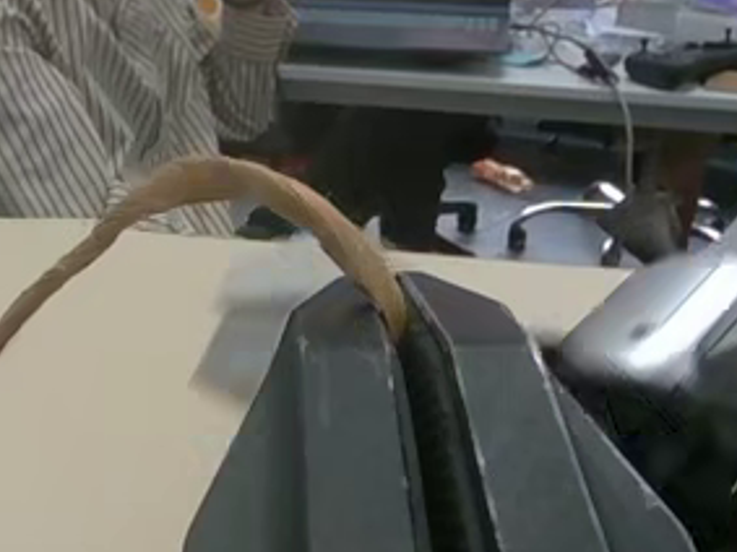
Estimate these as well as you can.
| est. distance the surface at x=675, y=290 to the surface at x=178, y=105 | 34.8 inches. |
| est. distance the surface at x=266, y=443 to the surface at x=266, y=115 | 44.5 inches. |
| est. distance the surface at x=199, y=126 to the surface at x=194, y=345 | 20.0 inches. |
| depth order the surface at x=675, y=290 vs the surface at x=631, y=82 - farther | The surface at x=631, y=82. |
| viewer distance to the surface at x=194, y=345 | 25.0 inches. |
